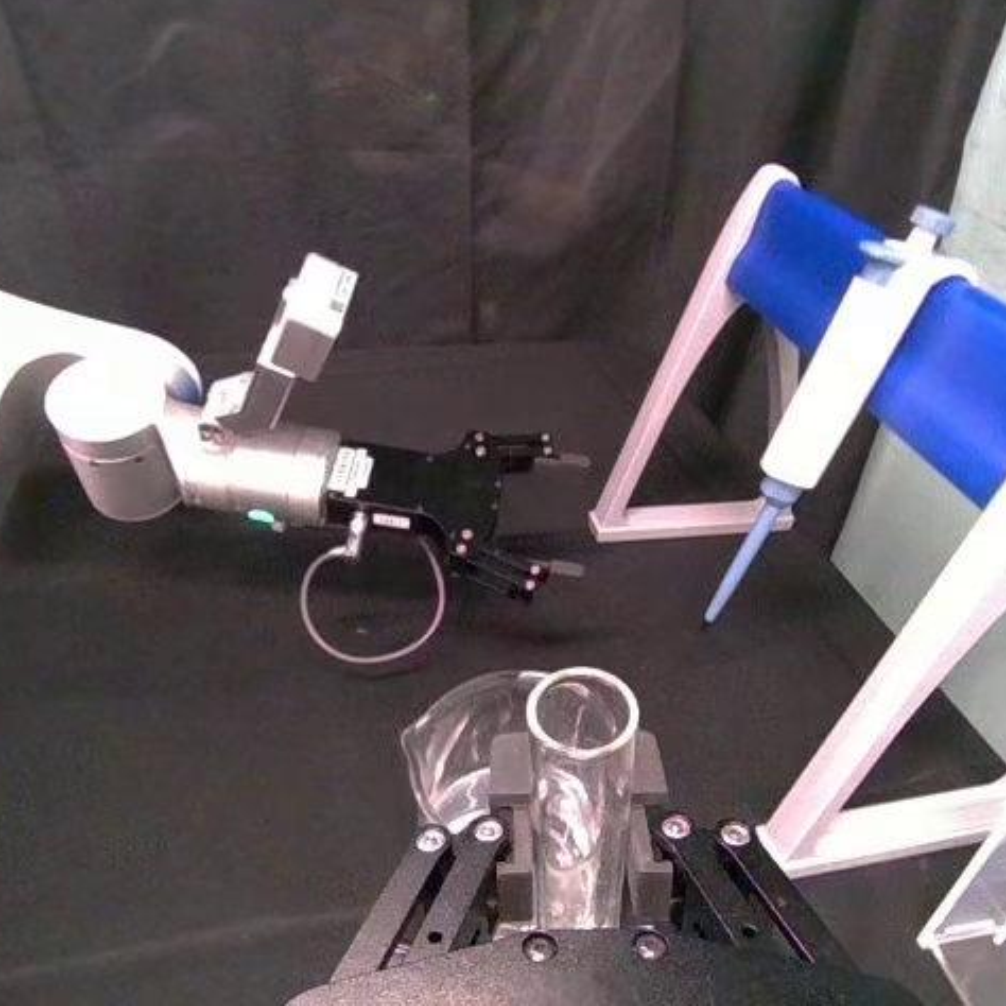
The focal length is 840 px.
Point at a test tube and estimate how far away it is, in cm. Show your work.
Location: (580, 709)
Endpoints: (531, 798), (629, 798)
Size in the image = 629 − 531 = 98 px
Actual size ≈ 1.6 cm
Distance from the camera = focal length × actual size / size in the image = 840 × 1.6 / 98 = 13.7 cm
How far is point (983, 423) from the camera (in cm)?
34.0
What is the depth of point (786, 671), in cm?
55.0
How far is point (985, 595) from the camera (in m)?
0.321
